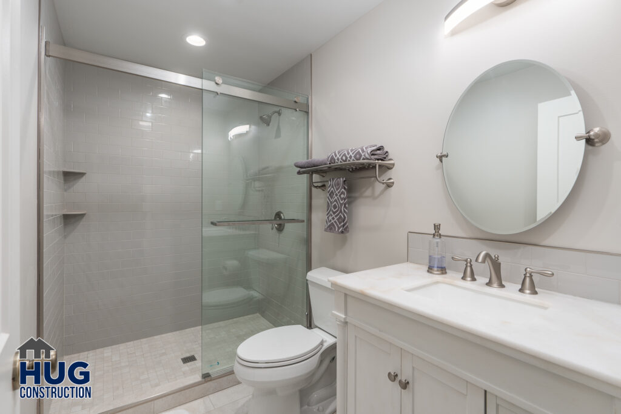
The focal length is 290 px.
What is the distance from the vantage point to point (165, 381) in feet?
6.58

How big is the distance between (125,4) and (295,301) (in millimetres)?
2279

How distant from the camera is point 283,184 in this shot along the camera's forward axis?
2.24 meters

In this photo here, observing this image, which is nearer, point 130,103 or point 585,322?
point 585,322

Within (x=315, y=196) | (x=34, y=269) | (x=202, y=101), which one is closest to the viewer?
(x=34, y=269)

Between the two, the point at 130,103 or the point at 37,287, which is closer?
the point at 37,287

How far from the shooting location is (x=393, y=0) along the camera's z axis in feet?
5.48

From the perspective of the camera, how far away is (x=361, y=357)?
112cm

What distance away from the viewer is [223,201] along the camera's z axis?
1952mm

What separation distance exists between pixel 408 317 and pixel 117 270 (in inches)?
100

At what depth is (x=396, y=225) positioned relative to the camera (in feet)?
5.41

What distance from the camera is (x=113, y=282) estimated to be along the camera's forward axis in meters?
2.50

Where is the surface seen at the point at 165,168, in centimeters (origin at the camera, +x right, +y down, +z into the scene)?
(-135, -36, 271)

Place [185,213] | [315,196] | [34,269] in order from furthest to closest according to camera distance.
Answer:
[185,213] > [315,196] > [34,269]

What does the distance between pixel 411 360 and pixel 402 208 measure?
0.86 meters

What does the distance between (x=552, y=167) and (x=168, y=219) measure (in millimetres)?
2777

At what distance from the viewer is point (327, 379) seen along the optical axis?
69.5 inches

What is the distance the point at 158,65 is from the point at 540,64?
2.75 metres

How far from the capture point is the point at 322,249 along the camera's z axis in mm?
2236

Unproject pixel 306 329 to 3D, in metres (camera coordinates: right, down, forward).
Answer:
(-0.02, 0.75, 1.78)

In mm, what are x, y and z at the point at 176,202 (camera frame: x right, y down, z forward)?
(-1266, -46, 2760)

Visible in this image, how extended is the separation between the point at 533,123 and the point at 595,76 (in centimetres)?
21

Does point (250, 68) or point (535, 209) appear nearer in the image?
point (535, 209)
